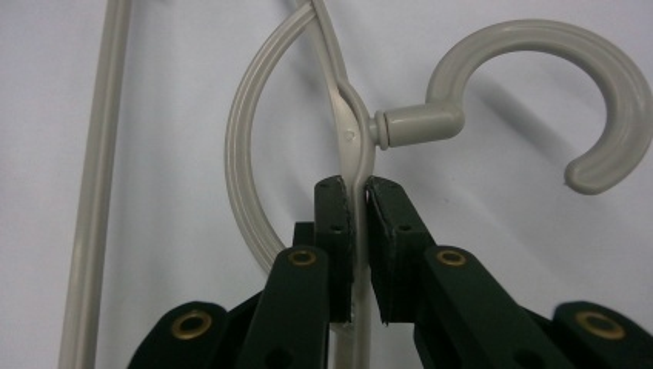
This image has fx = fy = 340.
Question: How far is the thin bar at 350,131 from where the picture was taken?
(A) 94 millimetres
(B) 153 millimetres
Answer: (A)

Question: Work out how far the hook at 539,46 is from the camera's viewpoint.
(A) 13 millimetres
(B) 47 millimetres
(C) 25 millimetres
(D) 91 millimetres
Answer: (D)

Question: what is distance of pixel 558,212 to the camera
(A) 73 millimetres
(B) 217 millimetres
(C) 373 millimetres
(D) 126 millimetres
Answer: (D)

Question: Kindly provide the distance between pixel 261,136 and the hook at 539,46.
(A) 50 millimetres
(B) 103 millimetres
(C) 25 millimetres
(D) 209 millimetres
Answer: (B)

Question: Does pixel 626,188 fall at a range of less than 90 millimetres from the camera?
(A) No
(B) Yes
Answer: (A)

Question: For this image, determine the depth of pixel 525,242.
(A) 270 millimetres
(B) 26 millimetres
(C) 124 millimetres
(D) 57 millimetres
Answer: (C)

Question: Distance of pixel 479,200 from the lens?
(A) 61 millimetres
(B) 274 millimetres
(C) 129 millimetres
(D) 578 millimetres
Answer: (C)

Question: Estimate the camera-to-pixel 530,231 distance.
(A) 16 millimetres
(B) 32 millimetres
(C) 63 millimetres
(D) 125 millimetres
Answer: (D)

